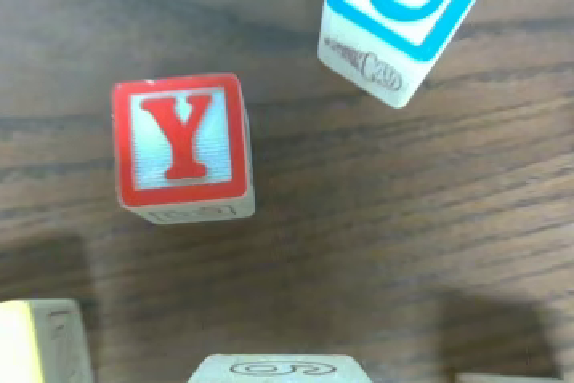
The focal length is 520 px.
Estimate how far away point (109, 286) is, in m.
0.148
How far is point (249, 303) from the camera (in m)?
0.146
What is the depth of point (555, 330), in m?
0.143
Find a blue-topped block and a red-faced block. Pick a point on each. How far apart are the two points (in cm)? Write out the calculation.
Blue-topped block: at (400, 2), depth ≈ 12.3 cm
Red-faced block: at (178, 114), depth ≈ 12.1 cm
Gap across the image ≈ 5.9 cm
Depth gap = 12.3 - 12.1 = 0.2 cm
Distance = √(gap across the image² + depth gap²) = √(5.9² + 0.2²) = 5.9 cm
